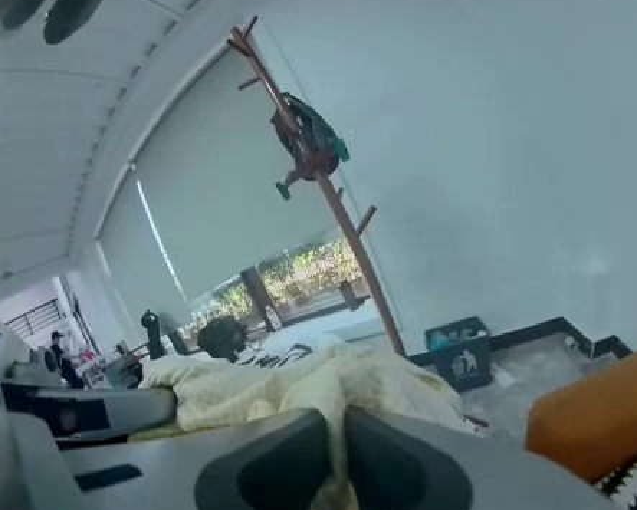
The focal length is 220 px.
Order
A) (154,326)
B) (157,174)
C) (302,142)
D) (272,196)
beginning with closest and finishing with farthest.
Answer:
(302,142) → (272,196) → (157,174) → (154,326)

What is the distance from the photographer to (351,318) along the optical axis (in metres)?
1.25

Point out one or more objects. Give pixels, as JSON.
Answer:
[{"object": "cloth", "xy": [305, 390]}]

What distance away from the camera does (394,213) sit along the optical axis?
3.198ft

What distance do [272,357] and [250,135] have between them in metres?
1.28

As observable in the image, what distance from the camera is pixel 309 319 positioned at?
5.144 feet

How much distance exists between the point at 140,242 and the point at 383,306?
2.33m

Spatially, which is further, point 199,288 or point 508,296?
point 199,288

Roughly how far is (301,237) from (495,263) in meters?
0.98

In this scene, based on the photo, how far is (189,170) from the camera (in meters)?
1.42

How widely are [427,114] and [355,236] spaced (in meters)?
0.73

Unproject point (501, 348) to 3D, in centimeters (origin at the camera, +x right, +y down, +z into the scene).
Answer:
(94.1, 44.3, 82.5)

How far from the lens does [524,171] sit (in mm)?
704

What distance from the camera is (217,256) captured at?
1.48 meters

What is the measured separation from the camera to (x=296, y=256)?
1.51 meters

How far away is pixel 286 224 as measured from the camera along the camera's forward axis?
1223 mm

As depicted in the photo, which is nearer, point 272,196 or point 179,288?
point 272,196

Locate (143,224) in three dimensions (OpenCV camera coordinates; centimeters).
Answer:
(-162.4, -34.1, 178.3)
